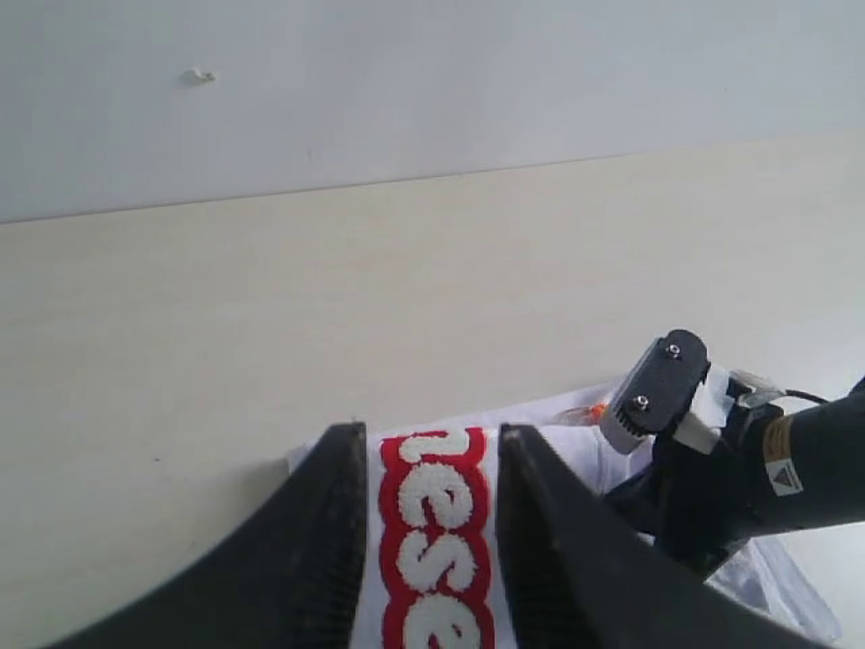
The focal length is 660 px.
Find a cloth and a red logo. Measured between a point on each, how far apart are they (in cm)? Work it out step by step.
Cloth: pixel (434, 584), depth ≈ 39.1 cm
Red logo: pixel (434, 496), depth ≈ 41.8 cm
Gap in the image plane ≈ 4.3 cm
Depth gap = 41.8 - 39.1 = 2.7 cm
Straight-line distance = sqrt(gap in the image plane^2 + depth gap^2) = sqrt(4.3^2 + 2.7^2) = 5.1 cm
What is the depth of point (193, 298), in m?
0.520
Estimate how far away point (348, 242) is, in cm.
59.3
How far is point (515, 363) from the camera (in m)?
0.547
